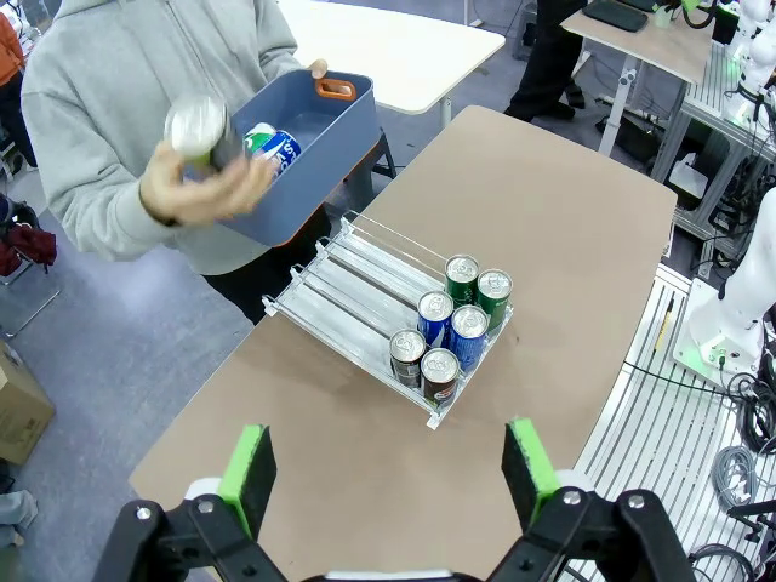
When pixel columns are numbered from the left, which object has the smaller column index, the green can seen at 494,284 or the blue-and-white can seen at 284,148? the blue-and-white can
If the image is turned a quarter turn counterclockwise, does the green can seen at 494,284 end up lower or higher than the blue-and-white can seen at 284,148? higher
